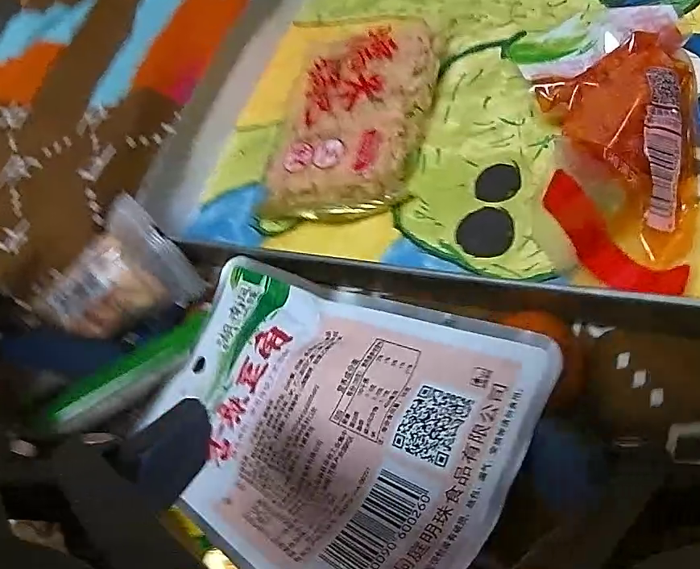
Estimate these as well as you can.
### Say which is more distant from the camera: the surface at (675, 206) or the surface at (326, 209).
the surface at (326, 209)

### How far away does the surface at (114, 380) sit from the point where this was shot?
~24.1 cm

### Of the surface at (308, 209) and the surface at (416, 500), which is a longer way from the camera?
the surface at (308, 209)

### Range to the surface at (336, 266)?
~21.3 cm

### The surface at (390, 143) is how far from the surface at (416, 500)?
~15.2 cm

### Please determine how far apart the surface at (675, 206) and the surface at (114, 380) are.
~22.7 cm

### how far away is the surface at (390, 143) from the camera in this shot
~24.6 cm

